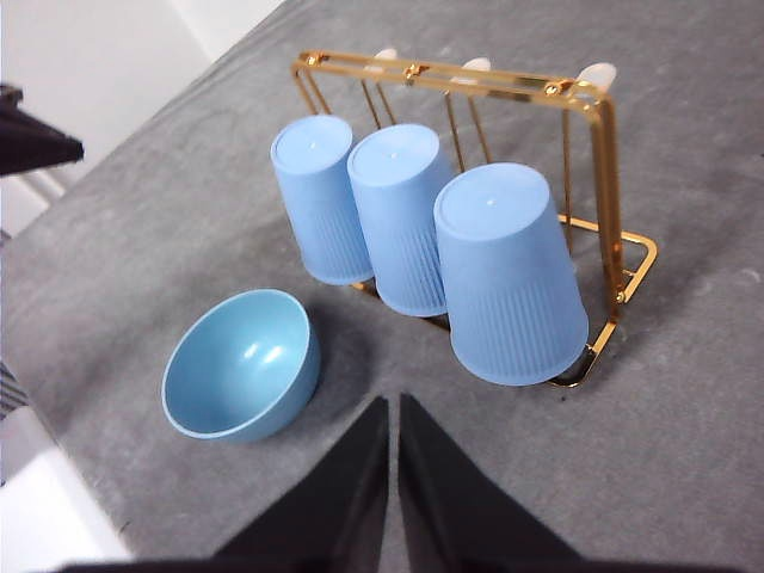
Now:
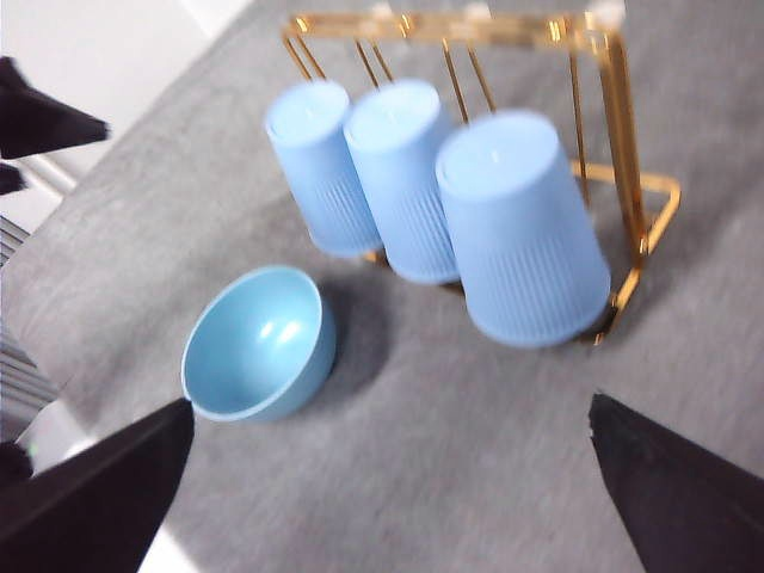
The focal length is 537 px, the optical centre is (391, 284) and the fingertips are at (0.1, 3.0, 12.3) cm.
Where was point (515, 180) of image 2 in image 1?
[507, 226]
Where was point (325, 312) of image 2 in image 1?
[312, 337]
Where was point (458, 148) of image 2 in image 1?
[455, 190]
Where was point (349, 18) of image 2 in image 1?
[356, 58]
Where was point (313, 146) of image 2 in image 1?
[314, 175]
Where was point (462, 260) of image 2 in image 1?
[451, 298]
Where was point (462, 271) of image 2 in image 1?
[450, 308]
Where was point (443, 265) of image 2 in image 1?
[432, 301]
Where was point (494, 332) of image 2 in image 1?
[475, 369]
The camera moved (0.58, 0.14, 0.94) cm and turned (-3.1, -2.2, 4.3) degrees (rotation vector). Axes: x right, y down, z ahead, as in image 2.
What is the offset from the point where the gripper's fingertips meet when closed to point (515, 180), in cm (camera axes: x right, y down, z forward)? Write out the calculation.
In image 1: (507, 226)
Lens distortion: small
Corrected for the turn = (507, 226) rotated by (3.1, 2.2, -4.3) degrees = (524, 186)
Disparity in x = 524 - 515 = 9 px, too small to triangulate
Depth ≈ 23.0 cm
Right of the camera = (x - centre x) * depth / focal length = (515 - 391) * 23.0 / 537 = 5.3 cm
Down from the camera = (y - centre y) * depth / focal length = (180 - 284) * 23.0 / 537 = -4.5 cm
Offset = (right, down, depth) - fingertips = (5.3, -4.5, 23.0) - (0.1, 3.0, 12.3) = (5.2, -7.5, 10.7) cm
If I closed now, would that point be between the fingertips? no
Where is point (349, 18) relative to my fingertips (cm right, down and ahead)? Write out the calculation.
In image 1: (356, 58)
Lens distortion: small
Corrected for the turn = (356, 58) rotated by (3.1, 2.2, -4.3) degrees = (358, 26)
Disparity in x = 358 - 349 = 9 px, too small to triangulate
Depth ≈ 31.5 cm
Right of the camera = (x - centre x) * depth / focal length = (349 - 391) * 31.5 / 537 = -2.5 cm
Down from the camera = (y - centre y) * depth / focal length = (18 - 284) * 31.5 / 537 = -15.6 cm
Offset = (right, down, depth) - fingertips = (-2.5, -15.6, 31.5) - (0.1, 3.0, 12.3) = (-2.6, -18.6, 19.2) cm
If I closed now, would that point be between the fingertips? no
